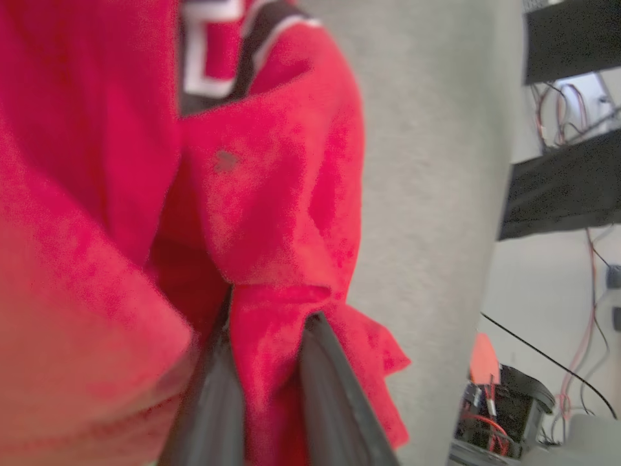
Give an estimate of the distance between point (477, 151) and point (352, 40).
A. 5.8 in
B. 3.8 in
A

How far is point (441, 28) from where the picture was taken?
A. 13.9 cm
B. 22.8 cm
B

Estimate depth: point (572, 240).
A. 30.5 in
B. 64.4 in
B

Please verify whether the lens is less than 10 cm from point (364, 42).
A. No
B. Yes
A

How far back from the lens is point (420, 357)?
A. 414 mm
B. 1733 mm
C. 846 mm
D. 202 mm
D

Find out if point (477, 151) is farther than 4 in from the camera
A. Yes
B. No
A

